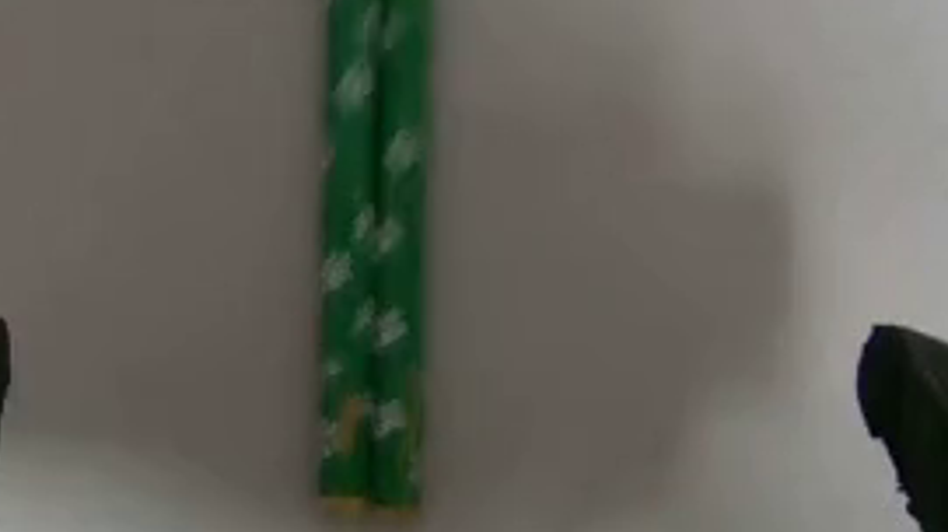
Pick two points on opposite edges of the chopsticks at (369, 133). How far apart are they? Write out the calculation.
True size ≈ 1.4 cm
Endpoints: (325, 132), (430, 135)
Size in the image = √((430 − 325)² + (135 − 132)²) = 105 px
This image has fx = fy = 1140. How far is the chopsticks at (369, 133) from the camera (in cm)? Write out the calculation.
Depth = focal length × true size / size in the image = 1140 × 1.4 / 105 = 15.2 cm
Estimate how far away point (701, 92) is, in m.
0.148
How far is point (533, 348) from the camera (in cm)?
15.5
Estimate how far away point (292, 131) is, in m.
0.149
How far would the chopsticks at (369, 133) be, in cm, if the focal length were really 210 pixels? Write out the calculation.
Depth = focal length × true size / size in the image = 210 × 1.4 / 105 = 2.8 cm
